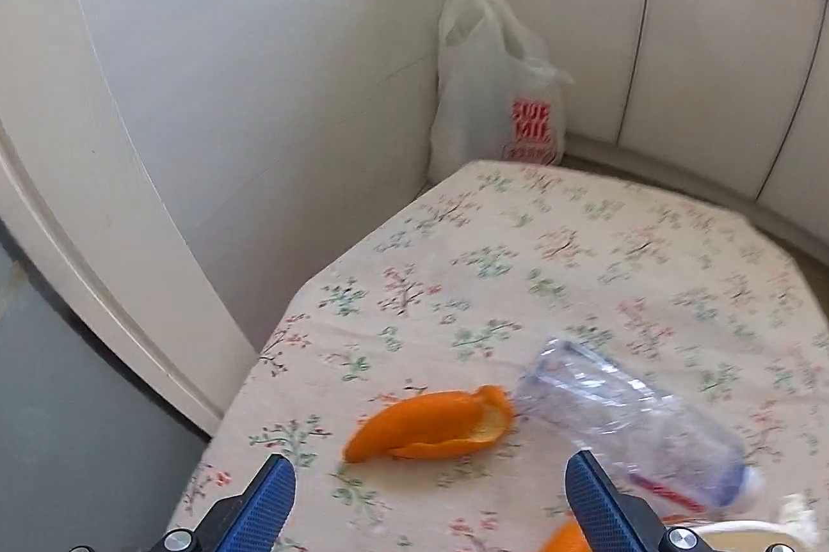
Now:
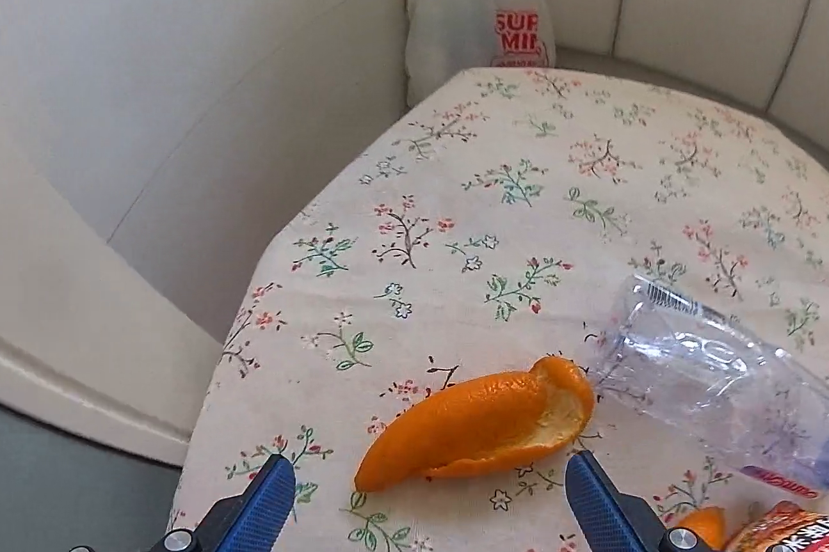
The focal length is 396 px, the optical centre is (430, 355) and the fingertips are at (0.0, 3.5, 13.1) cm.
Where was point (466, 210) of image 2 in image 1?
[450, 280]
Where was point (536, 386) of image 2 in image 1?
[474, 403]
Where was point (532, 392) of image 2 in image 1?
[471, 407]
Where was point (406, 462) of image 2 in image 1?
[380, 445]
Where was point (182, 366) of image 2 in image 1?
[228, 358]
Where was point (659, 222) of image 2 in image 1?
[599, 299]
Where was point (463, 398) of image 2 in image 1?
[424, 405]
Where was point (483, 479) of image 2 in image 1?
[433, 463]
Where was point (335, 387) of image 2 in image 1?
[338, 391]
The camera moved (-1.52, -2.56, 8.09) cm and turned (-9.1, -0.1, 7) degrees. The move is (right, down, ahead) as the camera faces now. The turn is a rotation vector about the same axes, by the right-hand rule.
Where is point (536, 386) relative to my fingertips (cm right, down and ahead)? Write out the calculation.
Match in image 1: (474, 403)
Lens distortion: small
Corrected for the turn = (474, 403) rotated by (9.1, 0.1, -7) degrees = (476, 334)
Parallax in x = 476 − 536 = -60 px
Pixels from centre = 476 − 430 = 46 px
Depth = (focal length × move right − pixels from centre × move ahead) ÷ parallax = (396 × (-1.52) − 46 × 8.09) ÷ (-60) = (-601.92 − 372.14) ÷ (-60) = -974.06 ÷ (-60) = 16.2 cm
Right of the camera = (x − centre x) × depth ÷ focal length = (536 − 430) × 16.2 ÷ 396 = 4.3 cm
Down from the camera = (y − centre y) × depth ÷ focal length = (386 − 355) × 16.2 ÷ 396 = 1.3 cm
Offset = (right, down, depth) − fingertips = (4.3, 1.3, 16.2) − (0.0, 3.5, 13.1) = (4.3, -2.2, 3.1) cm
Between the fingers? no
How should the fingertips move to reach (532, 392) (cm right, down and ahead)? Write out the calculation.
Match in image 1: (471, 407)
Lens distortion: small
Corrected for the turn = (471, 407) rotated by (9.1, 0.1, -7) degrees = (474, 339)
Parallax in x = 474 − 532 = -58 px
Pixels from centre = 474 − 430 = 44 px
Depth = (focal length × move right − pixels from centre × move ahead) ÷ parallax = (396 × (-1.52) − 44 × 8.09) ÷ (-58) = (-601.92 − 355.96) ÷ (-58) = -957.88 ÷ (-58) = 16.5 cm
Right of the camera ≈ 4.4 cm
Down from the camera ≈ 1.6 cm
Offset = (right, down, depth) − fingertips = (4.4, 1.6, 16.5) − (0.0, 3.5, 13.1) = (4.4, -1.9, 3.4) cm
Between the fingers? no
